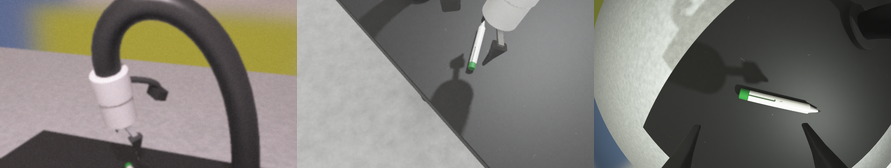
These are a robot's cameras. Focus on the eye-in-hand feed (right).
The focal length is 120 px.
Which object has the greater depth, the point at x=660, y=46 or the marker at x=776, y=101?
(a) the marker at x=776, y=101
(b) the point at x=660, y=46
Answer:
(b)
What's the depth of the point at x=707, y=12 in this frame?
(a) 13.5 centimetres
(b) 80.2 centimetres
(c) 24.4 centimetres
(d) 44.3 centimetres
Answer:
(b)
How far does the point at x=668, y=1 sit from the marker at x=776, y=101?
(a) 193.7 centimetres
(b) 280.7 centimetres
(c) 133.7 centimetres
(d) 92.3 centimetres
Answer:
(c)
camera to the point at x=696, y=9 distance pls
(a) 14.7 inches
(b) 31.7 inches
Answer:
(b)
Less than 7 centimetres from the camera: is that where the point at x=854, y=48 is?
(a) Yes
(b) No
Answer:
(b)
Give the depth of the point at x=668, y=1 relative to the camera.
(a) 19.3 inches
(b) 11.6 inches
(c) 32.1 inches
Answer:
(c)
